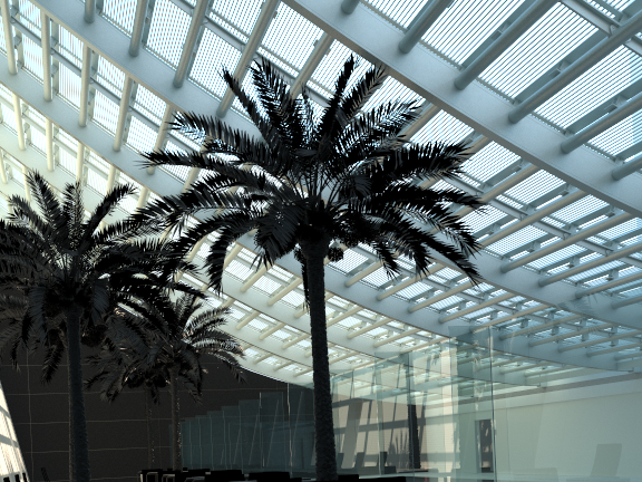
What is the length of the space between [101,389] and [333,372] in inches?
955

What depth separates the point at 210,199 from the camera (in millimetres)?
14260

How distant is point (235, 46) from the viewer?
17.7m

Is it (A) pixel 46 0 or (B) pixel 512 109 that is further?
(A) pixel 46 0

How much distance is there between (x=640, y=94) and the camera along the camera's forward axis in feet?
43.4

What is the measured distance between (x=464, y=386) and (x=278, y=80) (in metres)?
5.12

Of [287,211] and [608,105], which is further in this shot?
[608,105]

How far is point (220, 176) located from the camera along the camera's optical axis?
15.1 metres

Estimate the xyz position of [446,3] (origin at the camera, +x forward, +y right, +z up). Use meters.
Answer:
(13.39, 1.65, 2.99)

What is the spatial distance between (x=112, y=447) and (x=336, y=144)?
30.8 metres

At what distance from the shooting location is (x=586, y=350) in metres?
9.09

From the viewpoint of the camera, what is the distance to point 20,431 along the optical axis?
41.6 meters

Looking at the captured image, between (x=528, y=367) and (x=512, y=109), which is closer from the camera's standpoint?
(x=528, y=367)

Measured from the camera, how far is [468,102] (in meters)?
15.0

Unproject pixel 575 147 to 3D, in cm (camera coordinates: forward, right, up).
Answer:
(1502, 385, 140)

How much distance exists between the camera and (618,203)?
50.7ft

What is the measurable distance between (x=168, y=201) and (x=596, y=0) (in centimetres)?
616

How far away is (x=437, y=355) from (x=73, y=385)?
28.5 ft

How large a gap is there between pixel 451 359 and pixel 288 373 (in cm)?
3380

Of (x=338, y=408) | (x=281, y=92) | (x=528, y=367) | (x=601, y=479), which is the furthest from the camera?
(x=338, y=408)

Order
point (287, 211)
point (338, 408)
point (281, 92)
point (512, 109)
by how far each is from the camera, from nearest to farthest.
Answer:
point (287, 211), point (281, 92), point (512, 109), point (338, 408)

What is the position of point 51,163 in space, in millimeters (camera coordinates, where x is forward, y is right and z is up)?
(30797, -7876, 2125)

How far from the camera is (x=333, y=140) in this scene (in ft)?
48.4
